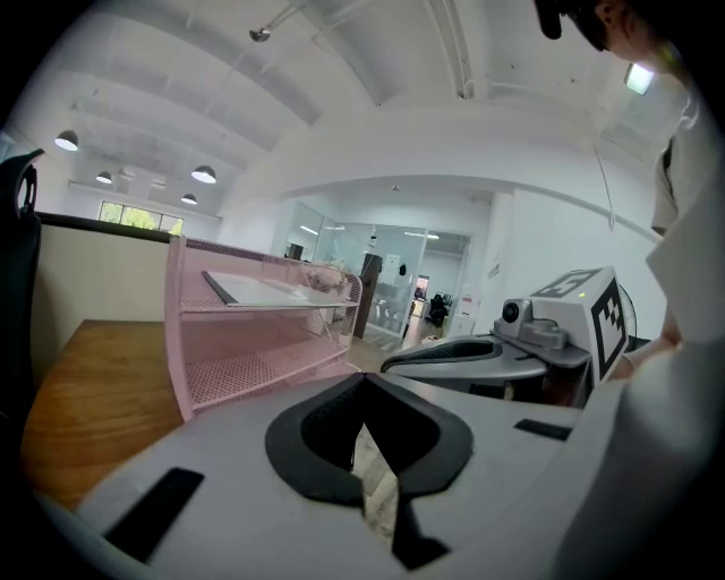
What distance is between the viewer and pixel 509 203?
1.37m

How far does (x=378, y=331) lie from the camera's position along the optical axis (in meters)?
3.66

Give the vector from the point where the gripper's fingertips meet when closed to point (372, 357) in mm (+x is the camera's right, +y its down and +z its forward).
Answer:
(26, 211, 522)

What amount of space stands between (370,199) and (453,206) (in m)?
1.87

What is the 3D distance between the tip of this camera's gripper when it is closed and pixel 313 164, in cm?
296.9

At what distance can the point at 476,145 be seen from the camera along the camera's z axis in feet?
3.93

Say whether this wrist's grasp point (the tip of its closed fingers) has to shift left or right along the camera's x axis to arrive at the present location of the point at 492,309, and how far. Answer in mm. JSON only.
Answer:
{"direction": "right", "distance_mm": 1246}

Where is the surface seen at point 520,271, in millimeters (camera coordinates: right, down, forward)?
(1257, -142, 1081)

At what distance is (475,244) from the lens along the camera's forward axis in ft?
9.29

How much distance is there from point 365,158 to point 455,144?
1.04 m

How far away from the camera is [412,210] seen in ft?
11.02

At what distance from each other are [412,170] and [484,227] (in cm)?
217.8

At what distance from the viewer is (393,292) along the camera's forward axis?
3.63 m

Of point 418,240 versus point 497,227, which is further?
point 418,240

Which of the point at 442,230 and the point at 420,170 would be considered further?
the point at 442,230

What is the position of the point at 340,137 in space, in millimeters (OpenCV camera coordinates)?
(-334, -2214, 2002)

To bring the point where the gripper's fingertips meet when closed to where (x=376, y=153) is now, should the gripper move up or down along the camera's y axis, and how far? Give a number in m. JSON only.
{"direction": "up", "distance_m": 1.661}

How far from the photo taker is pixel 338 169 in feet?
6.47

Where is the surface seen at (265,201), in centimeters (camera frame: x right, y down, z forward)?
(-195.7, -176.8, 293.7)

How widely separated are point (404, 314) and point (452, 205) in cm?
244.0

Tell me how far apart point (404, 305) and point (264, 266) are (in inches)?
130.85

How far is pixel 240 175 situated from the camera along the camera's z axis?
3.68 metres

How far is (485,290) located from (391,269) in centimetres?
203.1

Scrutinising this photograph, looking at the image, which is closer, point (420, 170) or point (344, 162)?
point (420, 170)

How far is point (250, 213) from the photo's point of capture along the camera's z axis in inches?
132.59

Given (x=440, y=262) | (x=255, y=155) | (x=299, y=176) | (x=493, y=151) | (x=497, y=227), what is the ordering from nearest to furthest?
(x=493, y=151) → (x=497, y=227) → (x=299, y=176) → (x=255, y=155) → (x=440, y=262)

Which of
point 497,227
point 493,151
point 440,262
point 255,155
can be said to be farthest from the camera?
point 440,262
